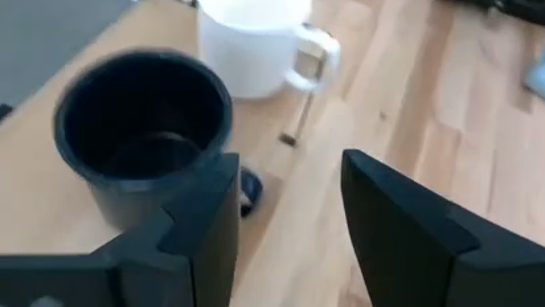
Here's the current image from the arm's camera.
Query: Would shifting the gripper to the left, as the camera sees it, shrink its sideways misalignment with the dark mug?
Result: yes
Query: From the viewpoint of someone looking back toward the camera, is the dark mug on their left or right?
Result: right
